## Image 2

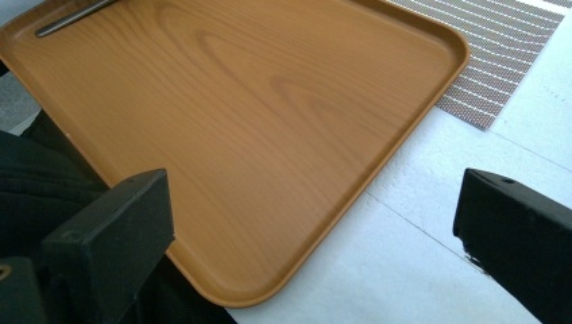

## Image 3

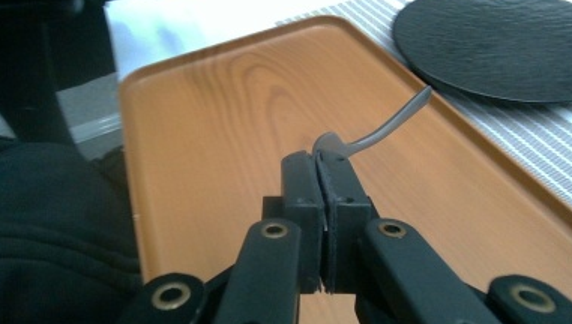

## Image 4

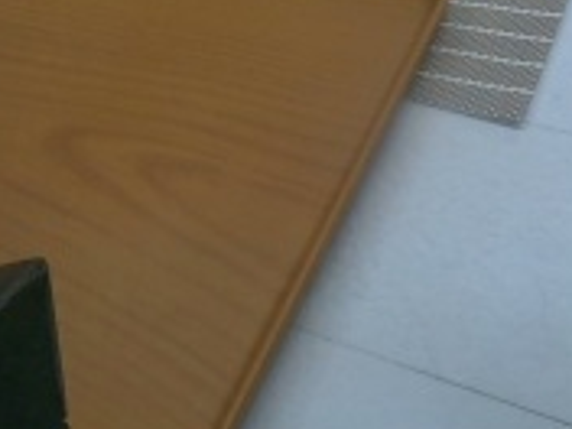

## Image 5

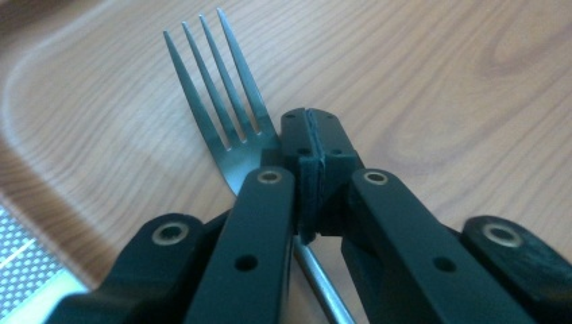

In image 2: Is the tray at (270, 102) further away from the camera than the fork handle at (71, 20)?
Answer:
no
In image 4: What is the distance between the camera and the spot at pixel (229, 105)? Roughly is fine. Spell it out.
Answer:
twenty-five centimetres
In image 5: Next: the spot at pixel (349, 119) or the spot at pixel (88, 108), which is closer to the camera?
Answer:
the spot at pixel (88, 108)
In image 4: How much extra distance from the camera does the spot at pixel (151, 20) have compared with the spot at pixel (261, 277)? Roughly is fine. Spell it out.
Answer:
seven centimetres
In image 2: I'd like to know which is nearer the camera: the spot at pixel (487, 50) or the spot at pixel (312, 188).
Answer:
the spot at pixel (312, 188)
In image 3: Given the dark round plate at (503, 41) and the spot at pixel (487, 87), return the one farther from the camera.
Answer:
the dark round plate at (503, 41)
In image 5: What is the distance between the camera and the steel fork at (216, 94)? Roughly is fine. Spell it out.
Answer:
ten centimetres
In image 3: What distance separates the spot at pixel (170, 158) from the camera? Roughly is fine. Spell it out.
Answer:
twenty-seven centimetres
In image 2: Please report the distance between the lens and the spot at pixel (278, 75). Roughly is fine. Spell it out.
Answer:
twenty-four centimetres
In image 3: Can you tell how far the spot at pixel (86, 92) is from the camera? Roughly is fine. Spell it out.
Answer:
one hundred fifty-three centimetres
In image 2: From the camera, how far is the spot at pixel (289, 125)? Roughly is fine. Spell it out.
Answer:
twenty-one centimetres
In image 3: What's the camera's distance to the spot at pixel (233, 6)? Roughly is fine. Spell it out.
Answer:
forty-five centimetres
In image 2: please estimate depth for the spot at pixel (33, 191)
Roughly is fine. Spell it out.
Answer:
nineteen centimetres
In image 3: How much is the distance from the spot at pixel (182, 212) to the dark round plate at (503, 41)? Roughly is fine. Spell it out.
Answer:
thirty-five centimetres
